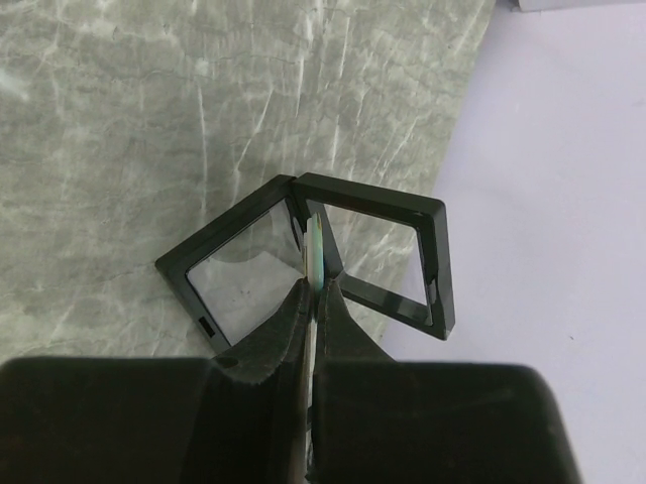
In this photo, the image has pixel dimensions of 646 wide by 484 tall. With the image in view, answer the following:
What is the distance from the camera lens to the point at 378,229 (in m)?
0.253

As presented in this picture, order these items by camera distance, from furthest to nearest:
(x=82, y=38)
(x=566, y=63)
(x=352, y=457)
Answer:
(x=566, y=63)
(x=82, y=38)
(x=352, y=457)

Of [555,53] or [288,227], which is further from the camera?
[555,53]

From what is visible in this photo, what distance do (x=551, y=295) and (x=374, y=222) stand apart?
13.6 centimetres

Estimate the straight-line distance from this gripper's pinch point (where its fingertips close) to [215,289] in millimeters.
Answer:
54

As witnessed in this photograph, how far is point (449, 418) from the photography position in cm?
3.1

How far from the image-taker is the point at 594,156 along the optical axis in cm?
26.6

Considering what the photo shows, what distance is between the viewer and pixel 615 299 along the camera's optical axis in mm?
248

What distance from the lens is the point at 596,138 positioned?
0.873ft

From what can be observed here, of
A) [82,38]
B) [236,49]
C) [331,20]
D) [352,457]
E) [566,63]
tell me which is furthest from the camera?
[566,63]

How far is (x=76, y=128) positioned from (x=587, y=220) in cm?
28.9

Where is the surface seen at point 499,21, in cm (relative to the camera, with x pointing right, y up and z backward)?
(13.6, 17.7, -31.9)

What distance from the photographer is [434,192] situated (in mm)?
337

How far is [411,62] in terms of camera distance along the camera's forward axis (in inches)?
8.90

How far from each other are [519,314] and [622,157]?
0.123 meters

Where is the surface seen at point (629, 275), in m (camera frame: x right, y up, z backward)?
(0.186, -0.023, -0.245)

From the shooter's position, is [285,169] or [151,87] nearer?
[151,87]

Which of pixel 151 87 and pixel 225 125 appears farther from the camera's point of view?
pixel 225 125

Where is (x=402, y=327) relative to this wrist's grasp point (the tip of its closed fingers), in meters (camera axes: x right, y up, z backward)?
(0.063, -0.052, -0.171)

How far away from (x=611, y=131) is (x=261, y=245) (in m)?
0.243

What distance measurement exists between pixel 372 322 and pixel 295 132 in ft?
0.506

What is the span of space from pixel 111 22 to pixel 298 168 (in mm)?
93

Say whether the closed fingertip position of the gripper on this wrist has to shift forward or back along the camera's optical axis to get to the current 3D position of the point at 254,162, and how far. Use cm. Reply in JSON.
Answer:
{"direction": "forward", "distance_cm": 2.3}

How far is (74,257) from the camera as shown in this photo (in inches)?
5.21

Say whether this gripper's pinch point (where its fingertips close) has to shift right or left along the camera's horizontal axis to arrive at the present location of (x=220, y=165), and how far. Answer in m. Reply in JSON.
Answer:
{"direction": "left", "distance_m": 0.039}

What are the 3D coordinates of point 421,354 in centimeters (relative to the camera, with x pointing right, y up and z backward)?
(7.4, -9.4, -32.5)

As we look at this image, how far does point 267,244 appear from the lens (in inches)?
7.53
